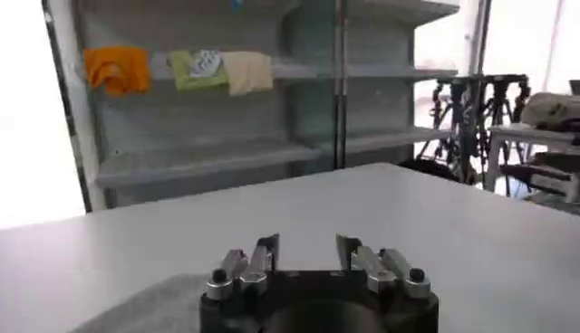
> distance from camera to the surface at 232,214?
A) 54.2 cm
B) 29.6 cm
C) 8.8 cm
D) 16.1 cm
A)
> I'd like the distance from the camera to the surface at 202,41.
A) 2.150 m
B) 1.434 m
B)
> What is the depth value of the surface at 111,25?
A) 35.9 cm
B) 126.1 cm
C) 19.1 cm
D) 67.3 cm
B)
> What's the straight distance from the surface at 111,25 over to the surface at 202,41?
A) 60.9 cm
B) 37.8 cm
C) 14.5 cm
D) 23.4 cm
B)
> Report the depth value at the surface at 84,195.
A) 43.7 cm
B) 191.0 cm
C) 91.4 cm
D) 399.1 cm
C)
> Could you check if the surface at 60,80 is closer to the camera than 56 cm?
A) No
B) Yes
A)
